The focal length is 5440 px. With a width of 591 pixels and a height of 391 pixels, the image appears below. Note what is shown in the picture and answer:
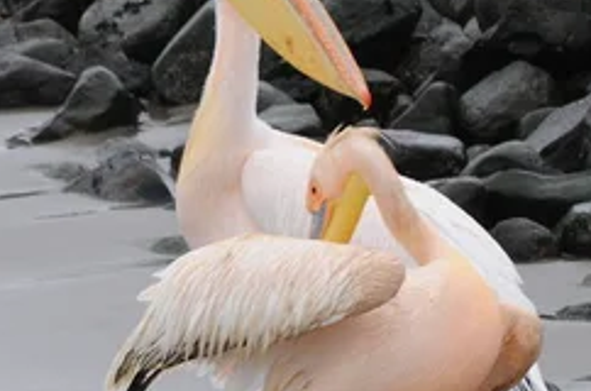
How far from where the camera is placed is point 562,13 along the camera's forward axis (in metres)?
19.7

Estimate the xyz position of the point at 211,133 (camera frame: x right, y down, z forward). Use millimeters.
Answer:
(-201, -148, 12960)

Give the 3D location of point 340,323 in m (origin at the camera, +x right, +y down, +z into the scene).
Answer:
(0.08, 0.22, 9.51)

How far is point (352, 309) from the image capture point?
30.0ft

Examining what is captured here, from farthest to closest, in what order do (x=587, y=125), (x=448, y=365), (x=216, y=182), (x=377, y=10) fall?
(x=377, y=10) > (x=587, y=125) > (x=216, y=182) > (x=448, y=365)

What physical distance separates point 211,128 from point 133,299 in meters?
1.77

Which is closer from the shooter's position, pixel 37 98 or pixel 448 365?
pixel 448 365

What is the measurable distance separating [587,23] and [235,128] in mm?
6861

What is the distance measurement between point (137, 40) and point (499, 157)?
584cm

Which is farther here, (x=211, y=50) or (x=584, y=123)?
(x=211, y=50)

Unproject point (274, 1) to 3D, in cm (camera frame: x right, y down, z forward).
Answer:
(-5, -47, 1318)

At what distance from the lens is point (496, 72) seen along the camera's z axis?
1958cm

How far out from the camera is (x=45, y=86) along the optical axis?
21621 millimetres

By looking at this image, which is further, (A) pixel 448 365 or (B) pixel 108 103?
(B) pixel 108 103

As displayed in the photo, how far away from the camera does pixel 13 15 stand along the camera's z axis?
25589 mm

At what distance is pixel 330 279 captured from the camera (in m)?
9.20

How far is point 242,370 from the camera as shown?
986 cm

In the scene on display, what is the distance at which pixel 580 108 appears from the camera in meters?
17.7

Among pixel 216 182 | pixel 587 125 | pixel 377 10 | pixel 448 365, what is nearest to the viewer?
pixel 448 365

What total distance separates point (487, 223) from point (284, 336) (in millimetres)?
6522

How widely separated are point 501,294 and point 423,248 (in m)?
1.21

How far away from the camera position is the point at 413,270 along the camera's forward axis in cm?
986

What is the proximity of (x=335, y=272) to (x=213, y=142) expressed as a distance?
12.3 feet
